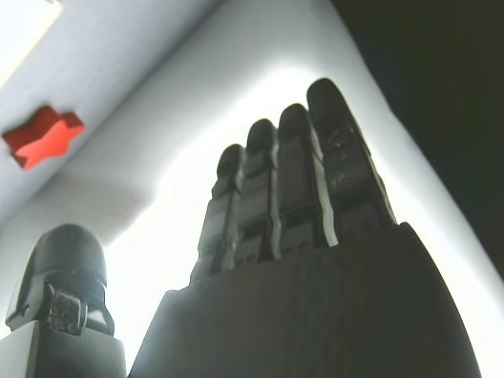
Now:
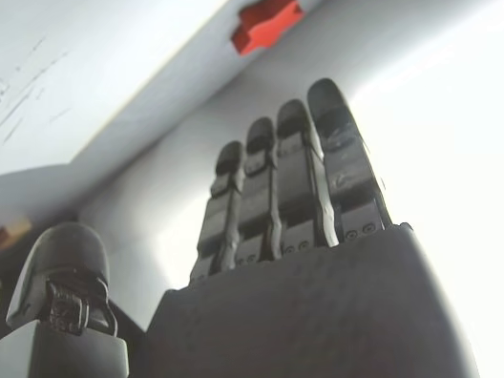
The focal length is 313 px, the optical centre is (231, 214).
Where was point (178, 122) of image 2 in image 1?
[0, 226]
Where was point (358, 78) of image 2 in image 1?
[166, 172]
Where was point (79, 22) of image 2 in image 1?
out of view
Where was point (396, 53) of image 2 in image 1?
[192, 150]
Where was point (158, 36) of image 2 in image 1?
out of view
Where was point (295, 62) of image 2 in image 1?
[108, 160]
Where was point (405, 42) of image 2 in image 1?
[197, 140]
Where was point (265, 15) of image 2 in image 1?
[32, 136]
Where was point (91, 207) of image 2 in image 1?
out of view
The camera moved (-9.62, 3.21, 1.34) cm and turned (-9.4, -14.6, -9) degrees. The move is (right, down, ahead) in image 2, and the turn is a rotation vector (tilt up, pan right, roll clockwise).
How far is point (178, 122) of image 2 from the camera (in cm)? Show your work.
Same point in image 1: (0, 226)
Lens distortion: small
With the camera's turn undone = (0, 226) rotated by (9.4, 14.6, 9) degrees = (108, 150)
Parallax in x = 108 - 178 = -70 px
Pixels from centre = 108 - 231 = -123 px
Depth = (focal length · move right - pixels from centre · move ahead) / parallax = (313 · (-9.62) - (-123) · 1.34) / (-70) = (-3011.06 - (-164.82)) / (-70) = -2846.24 / (-70) = 40.7 cm
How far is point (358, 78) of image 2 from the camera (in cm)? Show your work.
Same point in image 1: (166, 172)
Lens distortion: small
With the camera's turn undone = (166, 172) rotated by (9.4, 14.6, 9) degrees = (257, 116)
Parallax in x = 257 - 358 = -101 px
Pixels from centre = 257 - 231 = 26 px
Depth = (focal length · move right - pixels from centre · move ahead) / parallax = (313 · (-9.62) - 26 · 1.34) / (-101) = (-3011.06 - 34.84) / (-101) = -3045.9 / (-101) = 30.2 cm
